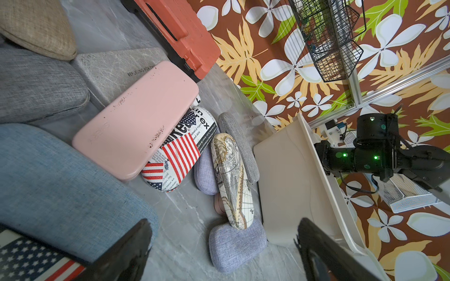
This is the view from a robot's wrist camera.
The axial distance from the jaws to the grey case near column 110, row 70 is 159 millimeters.
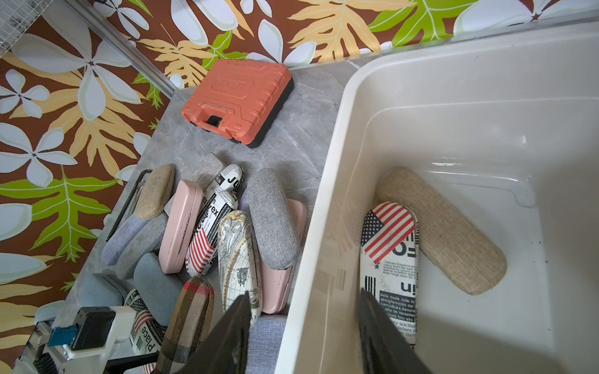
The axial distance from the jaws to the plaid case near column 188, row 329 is 123 millimeters.
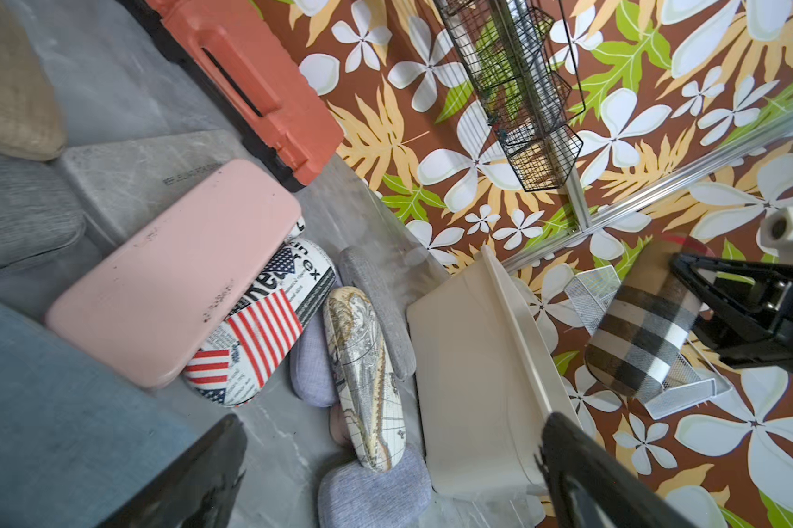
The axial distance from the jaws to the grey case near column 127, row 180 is 152 millimeters.
